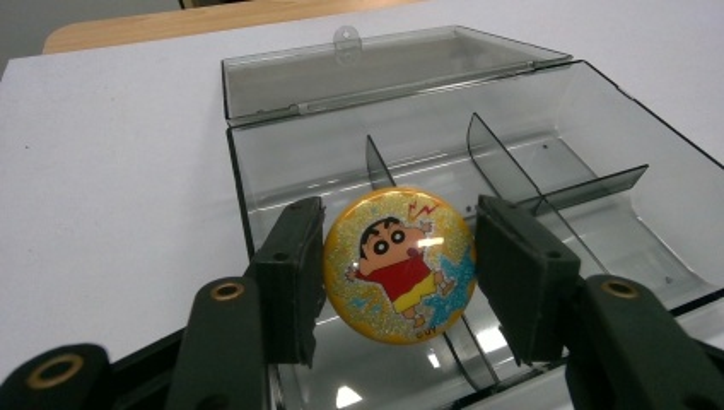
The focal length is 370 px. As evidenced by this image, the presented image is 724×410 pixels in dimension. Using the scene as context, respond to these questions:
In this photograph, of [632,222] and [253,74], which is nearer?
[632,222]

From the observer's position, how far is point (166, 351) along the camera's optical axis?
0.065 metres

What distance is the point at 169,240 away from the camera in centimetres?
17.2

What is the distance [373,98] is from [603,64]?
0.210 m

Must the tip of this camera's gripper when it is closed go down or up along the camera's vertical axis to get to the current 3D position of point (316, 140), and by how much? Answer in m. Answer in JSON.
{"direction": "up", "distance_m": 0.038}

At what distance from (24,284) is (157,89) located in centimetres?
14.1

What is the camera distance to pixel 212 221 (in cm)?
17.9

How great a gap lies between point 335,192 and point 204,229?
6.5cm

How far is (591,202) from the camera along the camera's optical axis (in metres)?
0.183

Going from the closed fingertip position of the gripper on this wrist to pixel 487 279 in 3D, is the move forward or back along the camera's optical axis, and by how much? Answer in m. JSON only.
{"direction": "back", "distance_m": 0.023}

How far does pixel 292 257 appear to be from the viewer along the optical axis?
0.242 ft

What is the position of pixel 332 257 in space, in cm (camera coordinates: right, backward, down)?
(-0.7, -9.1, 1.3)

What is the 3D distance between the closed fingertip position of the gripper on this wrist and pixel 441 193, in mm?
82

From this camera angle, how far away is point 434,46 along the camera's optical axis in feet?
0.913

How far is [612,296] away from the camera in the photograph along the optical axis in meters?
0.065

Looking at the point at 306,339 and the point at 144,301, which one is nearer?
the point at 306,339

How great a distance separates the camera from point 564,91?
20.2 cm

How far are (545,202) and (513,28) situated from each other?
0.697 ft

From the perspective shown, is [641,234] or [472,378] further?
[641,234]

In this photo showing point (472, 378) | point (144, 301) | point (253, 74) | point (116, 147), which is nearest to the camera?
point (472, 378)

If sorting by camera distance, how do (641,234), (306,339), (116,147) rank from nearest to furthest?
1. (306,339)
2. (641,234)
3. (116,147)

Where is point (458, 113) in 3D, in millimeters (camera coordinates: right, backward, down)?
(50, -193, -48)

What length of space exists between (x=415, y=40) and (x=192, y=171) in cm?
19.2

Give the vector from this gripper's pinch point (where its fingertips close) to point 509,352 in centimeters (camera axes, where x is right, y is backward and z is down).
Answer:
(4.7, -2.9, 4.9)

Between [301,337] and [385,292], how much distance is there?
0.91 inches

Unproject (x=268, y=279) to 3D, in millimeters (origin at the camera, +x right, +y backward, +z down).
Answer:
(-18, -72, 14)

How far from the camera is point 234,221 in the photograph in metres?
0.179
